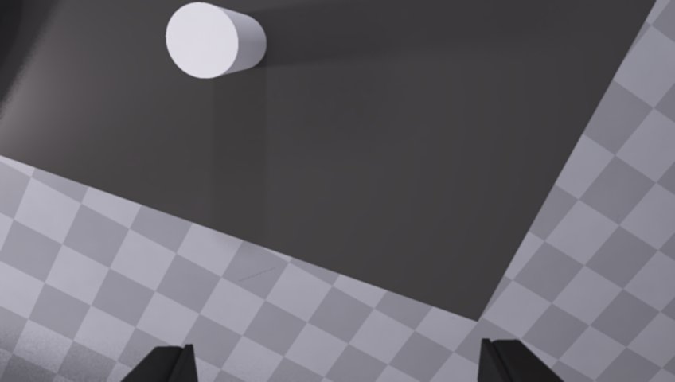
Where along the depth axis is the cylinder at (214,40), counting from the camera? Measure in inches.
7.4in
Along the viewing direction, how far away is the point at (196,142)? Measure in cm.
27.6cm
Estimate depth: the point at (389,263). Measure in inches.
11.8in
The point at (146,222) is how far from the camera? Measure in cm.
29.3cm
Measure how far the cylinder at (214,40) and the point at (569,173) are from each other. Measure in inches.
8.7in
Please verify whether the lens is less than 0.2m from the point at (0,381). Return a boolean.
false
